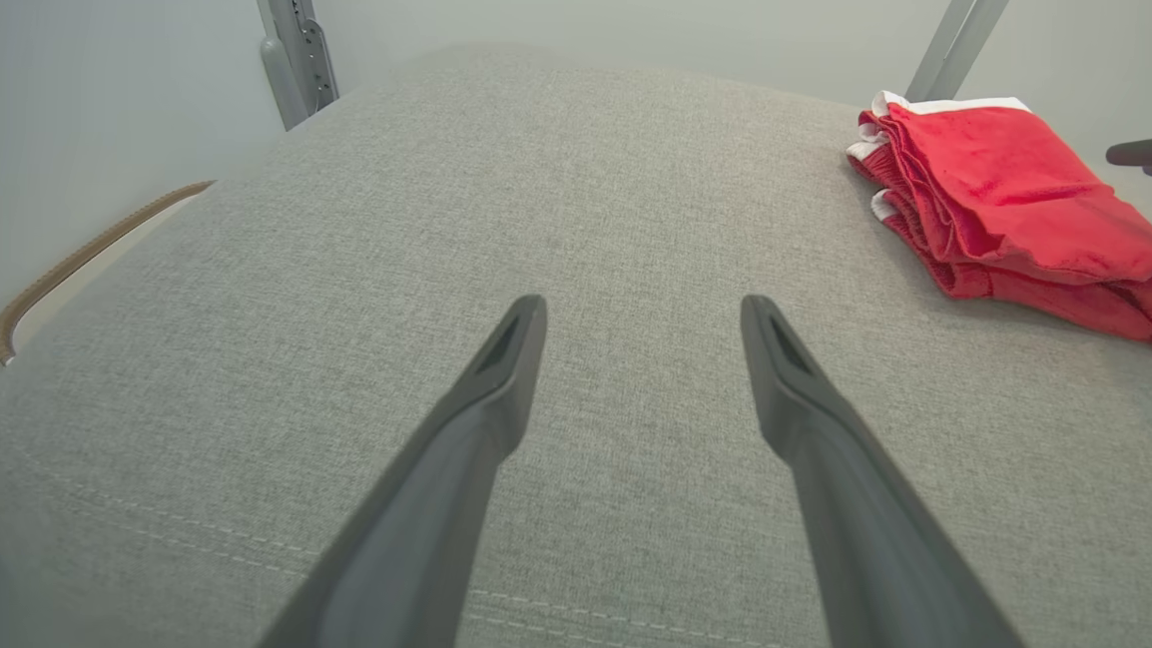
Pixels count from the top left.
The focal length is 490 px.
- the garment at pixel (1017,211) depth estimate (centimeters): 26
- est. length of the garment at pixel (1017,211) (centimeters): 20
